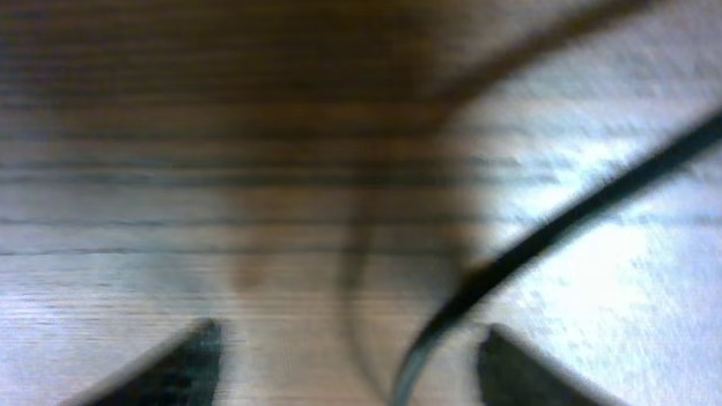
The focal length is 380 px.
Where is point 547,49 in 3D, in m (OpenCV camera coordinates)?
(0.031, -0.026, 0.063)

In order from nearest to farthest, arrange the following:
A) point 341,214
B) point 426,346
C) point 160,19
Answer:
point 160,19 < point 341,214 < point 426,346

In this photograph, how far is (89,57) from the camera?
2.63 inches

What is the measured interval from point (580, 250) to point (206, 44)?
90mm

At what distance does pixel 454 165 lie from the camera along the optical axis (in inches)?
3.02

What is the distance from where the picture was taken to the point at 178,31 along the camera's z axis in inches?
2.51

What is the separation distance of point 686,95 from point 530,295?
2.14 inches

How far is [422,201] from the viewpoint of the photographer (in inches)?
3.23

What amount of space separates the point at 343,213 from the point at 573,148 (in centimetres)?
4.8

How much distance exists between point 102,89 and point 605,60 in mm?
91

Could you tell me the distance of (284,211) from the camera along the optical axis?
85 mm

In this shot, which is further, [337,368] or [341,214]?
[337,368]

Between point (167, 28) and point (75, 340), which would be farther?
point (75, 340)

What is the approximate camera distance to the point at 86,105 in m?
0.072

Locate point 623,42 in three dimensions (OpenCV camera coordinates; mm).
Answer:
(43, -27, 62)

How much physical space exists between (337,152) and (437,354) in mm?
74

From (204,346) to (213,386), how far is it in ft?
0.037

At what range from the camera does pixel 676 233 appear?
0.084 meters

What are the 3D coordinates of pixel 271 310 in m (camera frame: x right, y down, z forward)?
(-0.025, 0.030, 0.106)

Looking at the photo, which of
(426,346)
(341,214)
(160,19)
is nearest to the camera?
(160,19)

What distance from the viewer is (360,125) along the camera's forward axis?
72 millimetres

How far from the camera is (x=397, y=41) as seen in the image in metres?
0.063

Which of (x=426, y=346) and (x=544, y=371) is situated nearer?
(x=544, y=371)
